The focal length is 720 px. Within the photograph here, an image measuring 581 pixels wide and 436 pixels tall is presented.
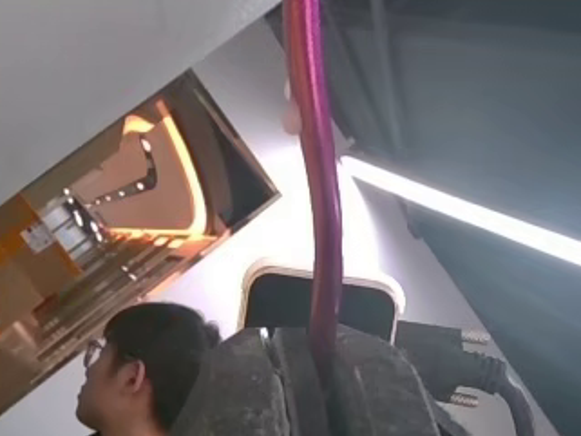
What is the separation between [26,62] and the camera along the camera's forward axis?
0.897 metres

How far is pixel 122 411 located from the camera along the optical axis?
3.290ft

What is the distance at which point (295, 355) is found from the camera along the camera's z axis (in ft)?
0.257

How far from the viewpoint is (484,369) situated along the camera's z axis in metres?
0.216

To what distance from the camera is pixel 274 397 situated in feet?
0.231
